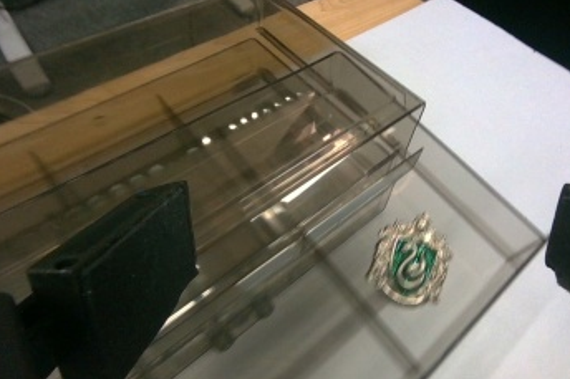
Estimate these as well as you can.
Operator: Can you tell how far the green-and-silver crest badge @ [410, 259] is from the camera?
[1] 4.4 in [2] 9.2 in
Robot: [2] 9.2 in
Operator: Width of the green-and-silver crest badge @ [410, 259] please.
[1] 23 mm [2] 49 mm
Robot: [2] 49 mm
